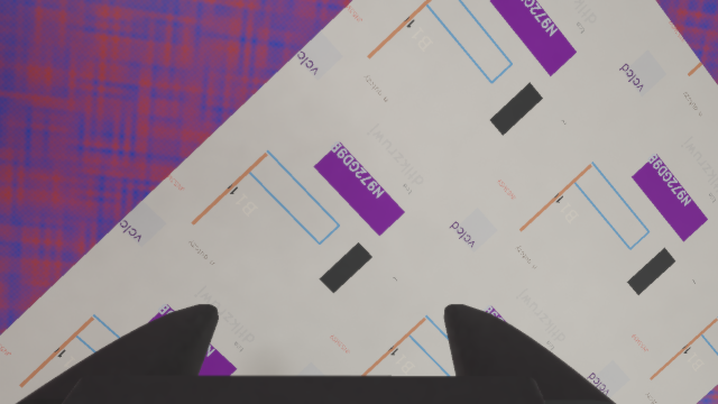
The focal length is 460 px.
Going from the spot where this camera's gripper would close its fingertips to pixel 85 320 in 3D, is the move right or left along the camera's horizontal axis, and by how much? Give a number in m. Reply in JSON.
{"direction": "left", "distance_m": 0.088}

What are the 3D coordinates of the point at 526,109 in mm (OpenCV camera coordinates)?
(61, -34, 166)

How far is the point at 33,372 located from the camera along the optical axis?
0.162m

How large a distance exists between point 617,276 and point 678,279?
0.084 ft

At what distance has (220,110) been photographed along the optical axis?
156 mm

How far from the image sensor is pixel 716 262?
0.180 meters

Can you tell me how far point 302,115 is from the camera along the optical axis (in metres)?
0.159

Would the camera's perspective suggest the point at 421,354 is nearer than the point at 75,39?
No

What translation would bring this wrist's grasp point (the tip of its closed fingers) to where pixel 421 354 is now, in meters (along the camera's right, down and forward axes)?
(0.032, 0.025, 0.040)

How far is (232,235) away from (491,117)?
0.102 m

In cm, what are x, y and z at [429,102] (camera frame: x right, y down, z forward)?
(2.5, -3.5, 16.2)

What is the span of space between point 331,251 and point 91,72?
101 mm

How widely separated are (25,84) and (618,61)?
206 millimetres

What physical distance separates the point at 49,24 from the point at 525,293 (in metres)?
0.191

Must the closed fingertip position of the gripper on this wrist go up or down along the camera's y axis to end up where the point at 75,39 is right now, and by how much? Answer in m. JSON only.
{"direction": "up", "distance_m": 0.086}

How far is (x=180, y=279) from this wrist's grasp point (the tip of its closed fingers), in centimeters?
6.2

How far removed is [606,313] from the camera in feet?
0.587

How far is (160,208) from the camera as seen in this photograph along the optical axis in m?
0.159

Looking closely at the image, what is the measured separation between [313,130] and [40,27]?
0.094 meters

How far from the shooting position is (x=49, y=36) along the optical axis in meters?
0.149

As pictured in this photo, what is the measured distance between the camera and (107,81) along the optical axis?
152 mm

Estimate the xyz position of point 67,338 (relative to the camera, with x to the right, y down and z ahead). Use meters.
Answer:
(-0.103, 0.048, 0.162)

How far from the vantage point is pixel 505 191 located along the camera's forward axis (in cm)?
16.9
